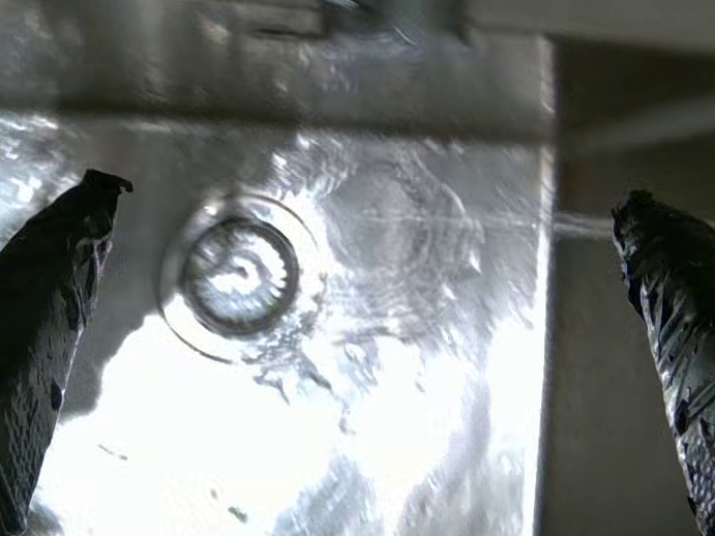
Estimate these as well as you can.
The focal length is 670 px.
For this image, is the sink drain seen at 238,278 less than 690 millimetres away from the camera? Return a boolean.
True

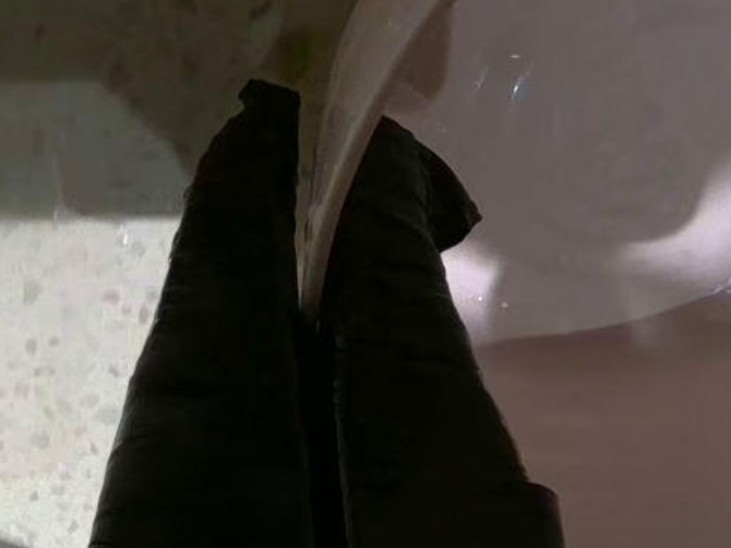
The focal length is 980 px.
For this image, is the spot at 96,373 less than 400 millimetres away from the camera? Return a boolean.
True

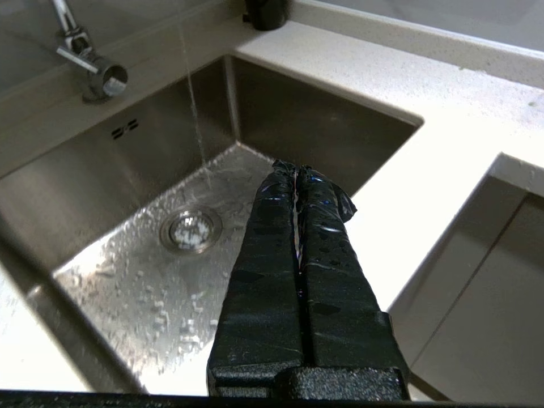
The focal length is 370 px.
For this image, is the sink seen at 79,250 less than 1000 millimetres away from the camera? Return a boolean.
True

